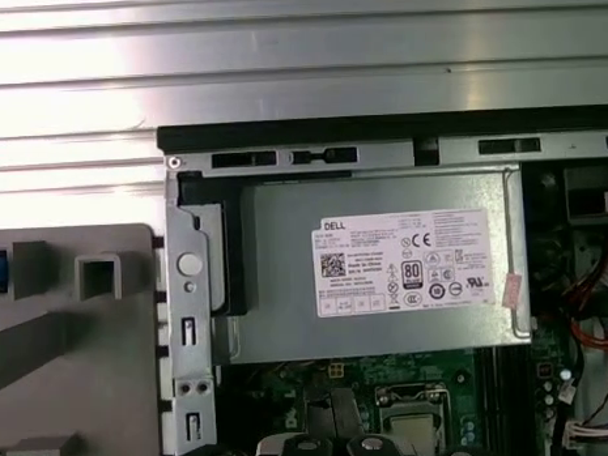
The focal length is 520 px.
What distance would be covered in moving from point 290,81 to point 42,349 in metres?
0.251

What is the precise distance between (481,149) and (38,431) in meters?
0.353

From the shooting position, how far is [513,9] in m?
0.385

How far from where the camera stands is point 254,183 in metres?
0.219

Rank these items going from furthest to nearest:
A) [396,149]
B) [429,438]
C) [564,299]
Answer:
[429,438]
[564,299]
[396,149]

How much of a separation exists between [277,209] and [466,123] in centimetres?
8.7

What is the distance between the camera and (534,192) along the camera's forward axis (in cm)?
23.8

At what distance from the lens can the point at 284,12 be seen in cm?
37.9

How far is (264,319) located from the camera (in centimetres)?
22.3

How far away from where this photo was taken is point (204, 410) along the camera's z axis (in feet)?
0.681

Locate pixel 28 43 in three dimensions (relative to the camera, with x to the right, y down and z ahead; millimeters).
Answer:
(-205, -137, 373)

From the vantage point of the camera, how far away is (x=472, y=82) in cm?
38.5

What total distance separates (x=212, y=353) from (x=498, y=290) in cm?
12.5

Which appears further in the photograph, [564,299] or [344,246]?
[564,299]

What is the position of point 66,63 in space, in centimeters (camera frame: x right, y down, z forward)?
(-17.6, -12.2, 37.5)

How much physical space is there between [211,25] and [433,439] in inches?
13.26

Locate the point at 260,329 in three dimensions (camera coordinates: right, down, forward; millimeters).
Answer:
(-18, 43, 223)

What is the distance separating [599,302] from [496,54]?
0.192 metres

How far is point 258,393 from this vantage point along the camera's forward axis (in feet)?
1.183

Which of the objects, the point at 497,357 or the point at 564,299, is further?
the point at 497,357

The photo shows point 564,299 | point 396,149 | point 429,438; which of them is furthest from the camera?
point 429,438

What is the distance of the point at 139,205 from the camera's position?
378 millimetres

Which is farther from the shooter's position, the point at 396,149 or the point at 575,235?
the point at 575,235
